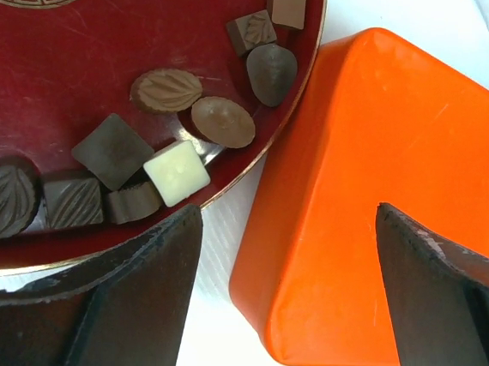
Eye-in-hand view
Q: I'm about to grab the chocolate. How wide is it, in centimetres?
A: ~2.3 cm
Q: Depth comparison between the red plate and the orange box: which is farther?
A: The orange box
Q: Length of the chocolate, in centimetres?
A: ~3.5 cm
